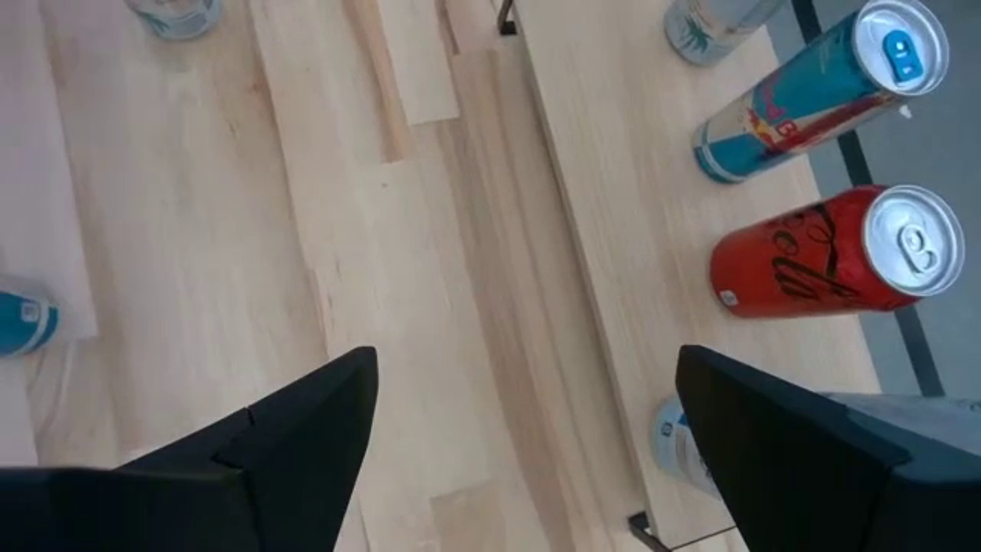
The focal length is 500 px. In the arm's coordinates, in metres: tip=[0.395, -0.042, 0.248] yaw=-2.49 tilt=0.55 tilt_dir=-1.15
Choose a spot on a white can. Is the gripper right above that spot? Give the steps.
White can: pixel (676, 451)
Spot straight below the gripper: (450, 366)
Error right in the picture ≈ 0.132 m
Error up in the picture ≈ -0.051 m
Picture right, in the arm's axes = (cos(yaw), sin(yaw)) = (cos(-2.49), sin(-2.49)) = (-0.795, -0.606)
Picture up, in the arm's axes = (-sin(yaw), cos(yaw)) = (0.606, -0.795)
Move = error right · picture right + error up · picture up = 0.132 · (-0.795, -0.606) + (-0.051) · (0.606, -0.795) = (-0.136, -0.039) m
Target = tip + move = (0.395, -0.042) + (-0.136, -0.039) = (0.259, -0.081) m
Length of the move = √((-0.136)² + (-0.039)²) = 0.141 m
Lined up (within 0.02 m)? 0.141 ≥ 0.02, so no
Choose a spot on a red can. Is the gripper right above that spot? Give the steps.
Red can: pixel (860, 252)
Spot straight below the gripper: (450, 366)
Error right in the picture ≈ 0.183 m
Error up in the picture ≈ 0.053 m
Picture right, in the arm's axes = (cos(yaw), sin(yaw)) = (cos(-2.49), sin(-2.49)) = (-0.795, -0.606)
Picture up, in the arm's axes = (-sin(yaw), cos(yaw)) = (0.606, -0.795)
Move = error right · picture right + error up · picture up = 0.183 · (-0.795, -0.606) + 0.053 · (0.606, -0.795) = (-0.113, -0.153) m
Target = tip + move = (0.395, -0.042) + (-0.113, -0.153) = (0.282, -0.195) m
Length of the move = √((-0.113)² + (-0.153)²) = 0.190 m
Lined up (within 0.02 m)? 0.190 ≥ 0.02, so no
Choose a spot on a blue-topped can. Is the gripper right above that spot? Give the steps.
Blue-topped can: pixel (869, 66)
Spot straight below the gripper: (450, 366)
Error right in the picture ≈ 0.183 m
Error up in the picture ≈ 0.140 m
Picture right, in the arm's axes = (cos(yaw), sin(yaw)) = (cos(-2.49), sin(-2.49)) = (-0.795, -0.606)
Picture up, in the arm's axes = (-sin(yaw), cos(yaw)) = (0.606, -0.795)
Move = error right · picture right + error up · picture up = 0.183 · (-0.795, -0.606) + 0.140 · (0.606, -0.795) = (-0.061, -0.222) m
Target = tip + move = (0.395, -0.042) + (-0.061, -0.222) = (0.334, -0.264) m
Length of the move = √((-0.061)² + (-0.222)²) = 0.230 m
Lined up (within 0.02 m)? 0.230 ≥ 0.02, so no
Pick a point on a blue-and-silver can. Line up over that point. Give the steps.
Blue-and-silver can: pixel (28, 308)
Spot straight below the gripper: (450, 366)
Error right in the picture ≈ -0.257 m
Error up in the picture ≈ 0.032 m
Picture right, in the arm's axes = (cos(yaw), sin(yaw)) = (cos(-2.49), sin(-2.49)) = (-0.795, -0.606)
Picture up, in the arm's axes = (-sin(yaw), cos(yaw)) = (0.606, -0.795)
Move = error right · picture right + error up · picture up = -0.257 · (-0.795, -0.606) + 0.032 · (0.606, -0.795) = (0.224, 0.130) m
Target = tip + move = (0.395, -0.042) + (0.224, 0.130) = (0.619, 0.088) m
Length of the move = √(0.224² + 0.130²) = 0.259 m
Lined up before moving (within 0.02 m)? 0.259 ≥ 0.02, so no
